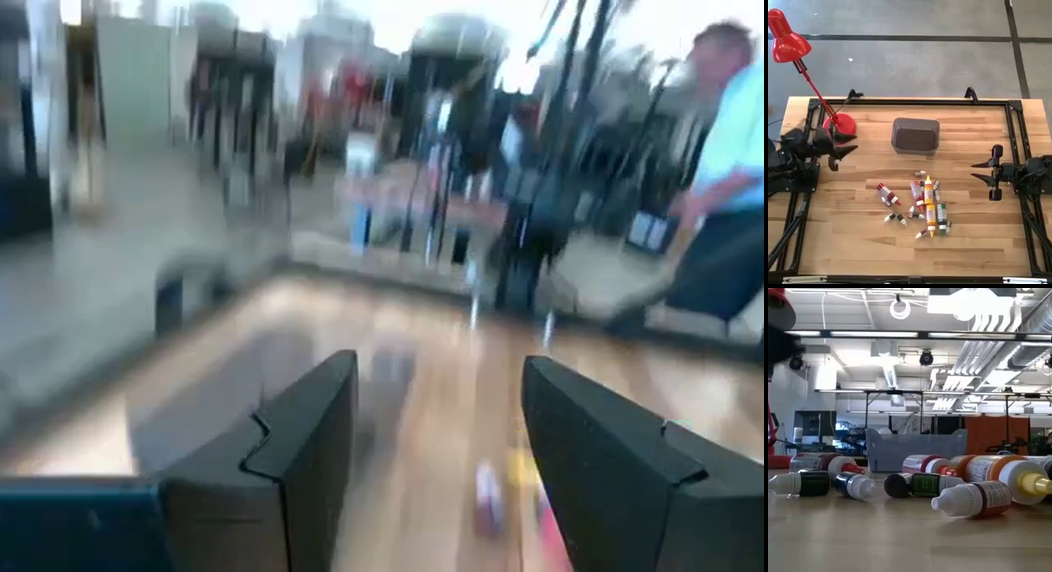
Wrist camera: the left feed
(1) Estimate the camera's range to the point at (x=13, y=341). [centimetres] Format: JSON
Solution: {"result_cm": 219.9}
(2) Compute the depth of the point at (x=78, y=260) in camera coordinates. [centimetres] Format: JSON
Solution: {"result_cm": 310.3}
(3) Camera distance of the point at (x=451, y=331)? [centimetres] Format: JSON
Solution: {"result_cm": 77.0}
(4) Check the photo: how much farther is the point at (x=106, y=276) than the point at (x=227, y=322)? [centimetres] Format: JSON
Solution: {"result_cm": 221.7}
(5) How far is the point at (x=455, y=298) from where the picture was taken? [centimetres] Format: JSON
Solution: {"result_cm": 92.3}
